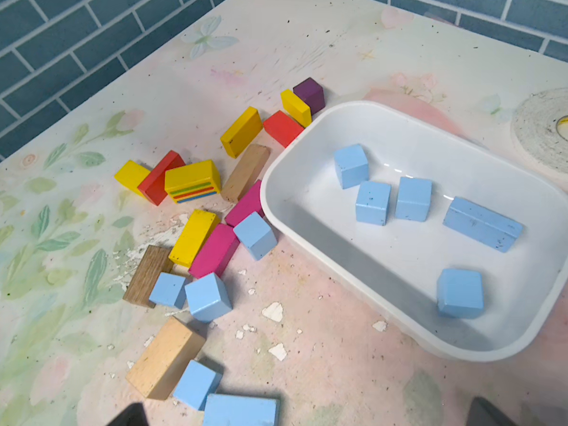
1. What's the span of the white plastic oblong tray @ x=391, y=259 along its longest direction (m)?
Best guess, 0.245 meters.
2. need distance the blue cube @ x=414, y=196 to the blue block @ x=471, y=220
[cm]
Best guess: 5.4 centimeters.
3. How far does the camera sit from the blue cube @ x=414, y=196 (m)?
The blue cube @ x=414, y=196 sits about 0.314 meters away.
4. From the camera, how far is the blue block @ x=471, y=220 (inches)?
I'd estimate 11.7 inches.
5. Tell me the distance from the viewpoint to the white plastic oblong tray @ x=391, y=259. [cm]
Roughly 31.8 centimeters from the viewpoint.
